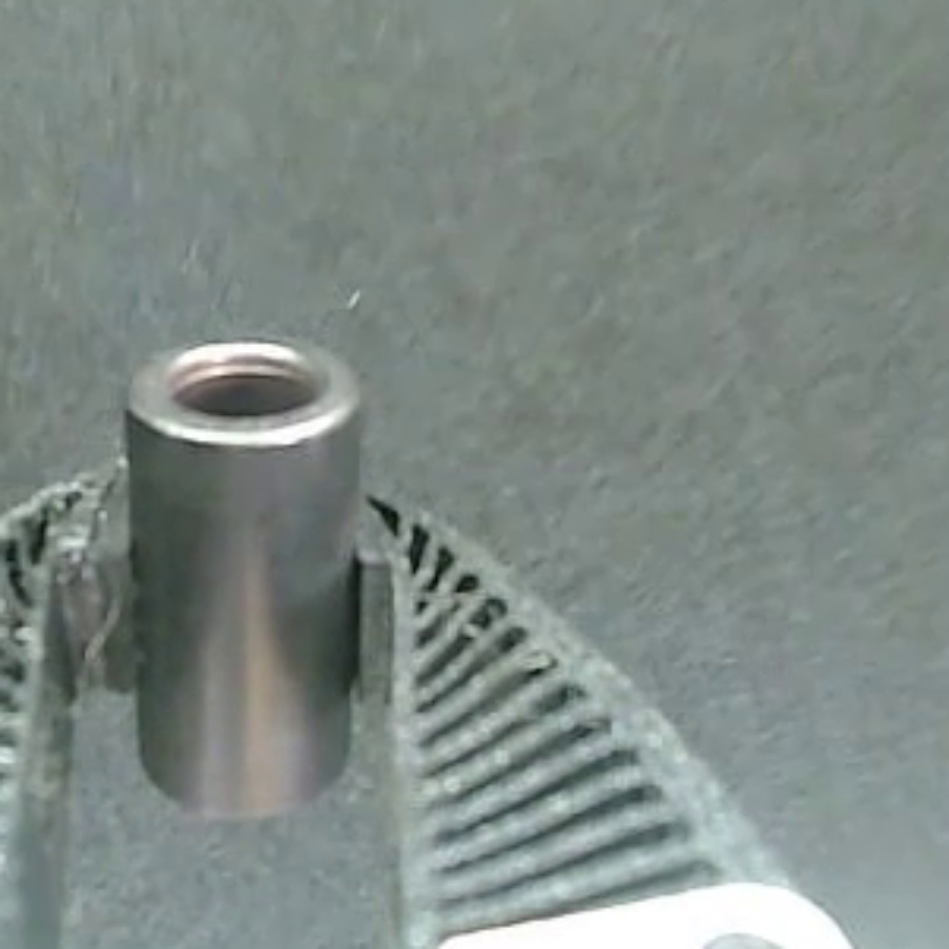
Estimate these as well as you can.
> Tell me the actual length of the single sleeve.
4.0 cm
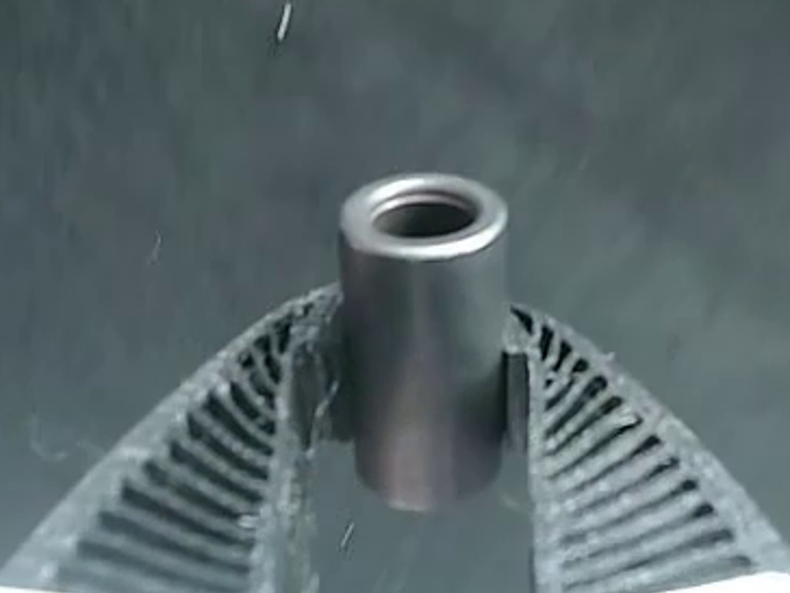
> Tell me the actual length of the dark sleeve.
4.3 cm
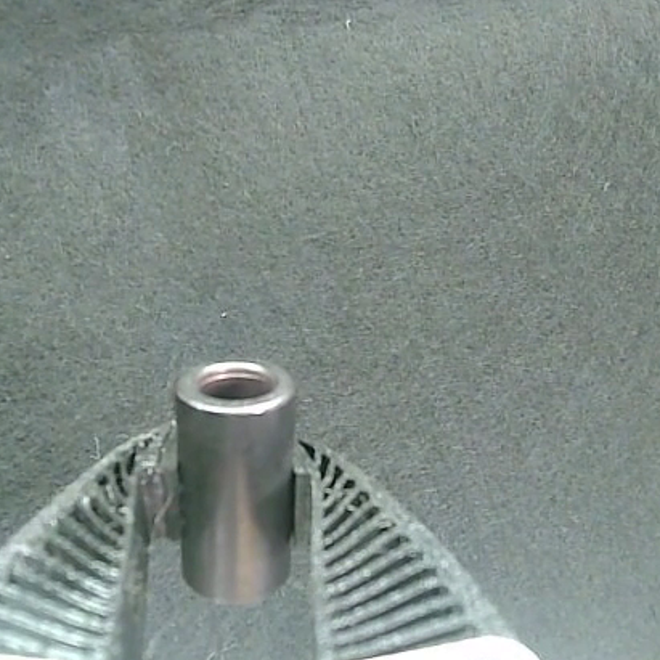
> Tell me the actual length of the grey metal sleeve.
4.1 cm
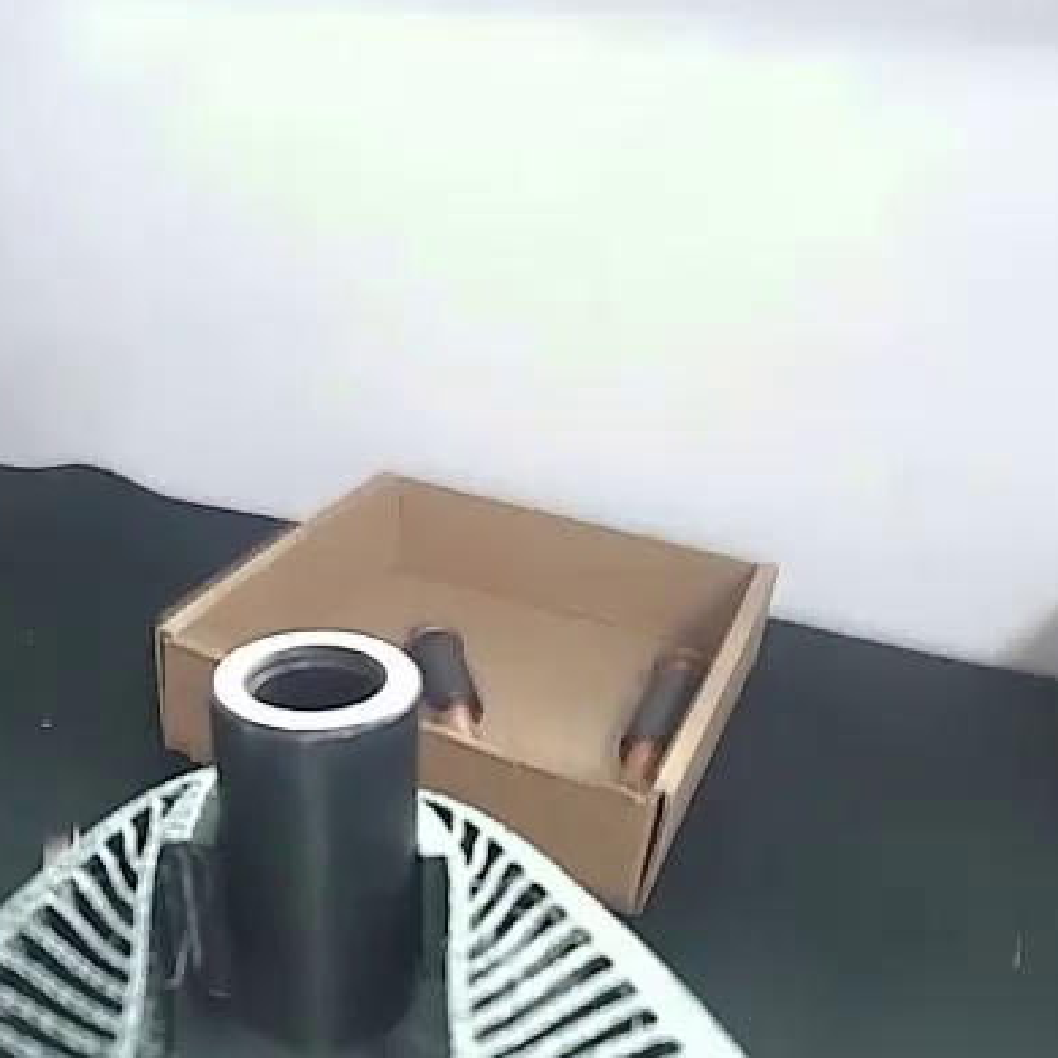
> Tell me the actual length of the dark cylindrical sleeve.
4.2 cm
